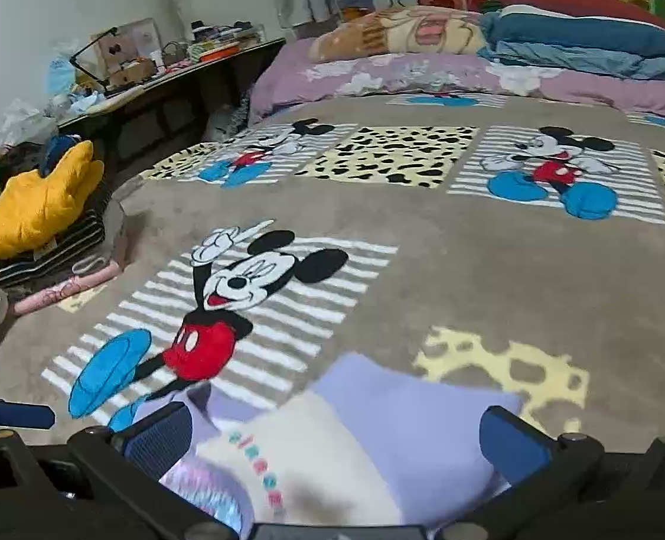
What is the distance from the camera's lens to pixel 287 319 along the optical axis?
420 mm

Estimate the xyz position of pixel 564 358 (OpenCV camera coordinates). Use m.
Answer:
(0.184, 0.067, 0.310)

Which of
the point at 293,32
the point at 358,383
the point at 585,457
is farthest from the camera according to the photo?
the point at 293,32

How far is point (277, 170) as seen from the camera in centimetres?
80.4

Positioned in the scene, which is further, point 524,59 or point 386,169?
point 524,59

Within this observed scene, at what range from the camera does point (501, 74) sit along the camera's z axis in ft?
3.27

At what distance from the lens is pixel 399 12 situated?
4.045ft

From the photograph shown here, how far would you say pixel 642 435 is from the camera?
9.19 inches

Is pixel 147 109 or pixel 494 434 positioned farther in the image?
pixel 147 109

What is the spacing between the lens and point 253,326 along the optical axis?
42.1 cm

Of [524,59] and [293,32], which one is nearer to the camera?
[524,59]

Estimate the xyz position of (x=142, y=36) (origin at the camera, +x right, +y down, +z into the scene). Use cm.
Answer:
(-94.1, -117.7, 182.6)

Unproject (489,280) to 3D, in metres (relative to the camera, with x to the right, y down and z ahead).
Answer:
(0.152, 0.009, 0.408)

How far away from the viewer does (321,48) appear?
1.35 m

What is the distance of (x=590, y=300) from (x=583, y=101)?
779 mm

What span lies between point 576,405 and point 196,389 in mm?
302

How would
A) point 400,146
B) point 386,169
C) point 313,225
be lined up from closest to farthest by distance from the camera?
point 313,225 < point 386,169 < point 400,146

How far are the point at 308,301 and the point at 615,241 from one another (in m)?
0.34

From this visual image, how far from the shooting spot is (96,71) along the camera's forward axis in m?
1.60

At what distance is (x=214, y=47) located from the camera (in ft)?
5.29

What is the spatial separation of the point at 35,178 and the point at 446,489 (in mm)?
728

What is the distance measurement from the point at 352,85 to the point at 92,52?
124.5 cm

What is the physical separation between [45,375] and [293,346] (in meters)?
0.30
